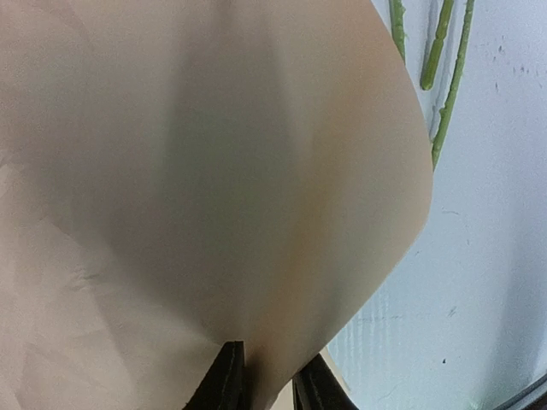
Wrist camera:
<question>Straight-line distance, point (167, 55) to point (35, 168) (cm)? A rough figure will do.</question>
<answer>Roughly 8 cm in a straight line.</answer>
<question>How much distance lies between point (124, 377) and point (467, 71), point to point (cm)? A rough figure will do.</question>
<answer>About 26 cm, straight-line.</answer>
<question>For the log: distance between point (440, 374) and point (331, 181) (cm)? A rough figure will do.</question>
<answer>About 16 cm.</answer>
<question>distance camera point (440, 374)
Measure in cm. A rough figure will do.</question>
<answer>Somewhere near 16 cm.</answer>
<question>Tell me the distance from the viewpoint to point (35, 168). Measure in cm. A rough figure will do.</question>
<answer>Roughly 11 cm from the viewpoint.</answer>
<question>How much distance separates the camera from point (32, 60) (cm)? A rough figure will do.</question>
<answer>It's 11 cm away.</answer>
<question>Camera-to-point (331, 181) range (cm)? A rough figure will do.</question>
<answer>13 cm from the camera.</answer>
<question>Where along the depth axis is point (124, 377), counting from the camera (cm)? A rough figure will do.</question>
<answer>Looks like 12 cm.</answer>
